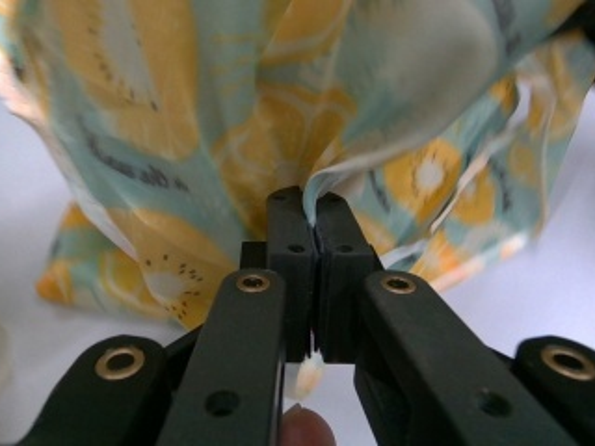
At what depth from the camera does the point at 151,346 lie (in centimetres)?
6.3

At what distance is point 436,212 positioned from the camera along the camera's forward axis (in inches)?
7.10

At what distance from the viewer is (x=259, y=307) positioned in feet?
0.230

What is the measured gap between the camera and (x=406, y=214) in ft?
0.546

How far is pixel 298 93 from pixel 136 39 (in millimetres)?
46

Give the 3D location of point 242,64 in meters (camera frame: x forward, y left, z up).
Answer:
(0.111, 0.015, 0.044)

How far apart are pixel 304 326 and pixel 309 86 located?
0.069 metres

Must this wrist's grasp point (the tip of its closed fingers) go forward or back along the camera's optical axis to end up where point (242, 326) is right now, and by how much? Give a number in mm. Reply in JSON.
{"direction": "back", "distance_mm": 47}

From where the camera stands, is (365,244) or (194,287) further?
(194,287)

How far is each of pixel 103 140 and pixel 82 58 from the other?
22mm

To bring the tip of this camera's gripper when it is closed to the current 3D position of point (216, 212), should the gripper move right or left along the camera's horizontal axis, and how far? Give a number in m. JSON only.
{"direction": "left", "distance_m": 0.026}

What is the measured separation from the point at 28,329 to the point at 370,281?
0.493 feet

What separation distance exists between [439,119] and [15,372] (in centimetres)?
17.3

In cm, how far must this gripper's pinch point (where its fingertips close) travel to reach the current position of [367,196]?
4.7

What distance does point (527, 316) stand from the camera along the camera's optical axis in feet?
0.680

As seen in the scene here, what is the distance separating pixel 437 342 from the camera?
2.48 inches

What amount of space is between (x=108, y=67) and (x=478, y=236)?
7.47 inches

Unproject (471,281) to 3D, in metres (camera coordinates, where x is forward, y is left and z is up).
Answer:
(0.214, -0.090, -0.030)

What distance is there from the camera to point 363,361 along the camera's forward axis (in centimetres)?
8.2

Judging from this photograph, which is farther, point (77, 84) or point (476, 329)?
point (476, 329)

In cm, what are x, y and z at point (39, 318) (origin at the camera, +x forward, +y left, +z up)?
(16.1, 10.7, -4.0)

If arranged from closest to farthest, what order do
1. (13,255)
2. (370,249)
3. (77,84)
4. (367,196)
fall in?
(370,249) → (77,84) → (367,196) → (13,255)

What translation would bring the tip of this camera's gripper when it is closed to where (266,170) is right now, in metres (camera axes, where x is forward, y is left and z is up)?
(0.000, 0.012, 0.017)

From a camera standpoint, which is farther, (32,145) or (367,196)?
(32,145)

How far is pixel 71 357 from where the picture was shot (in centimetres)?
15.4

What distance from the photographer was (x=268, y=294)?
7.4 cm

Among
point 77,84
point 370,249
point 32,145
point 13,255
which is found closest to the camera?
point 370,249
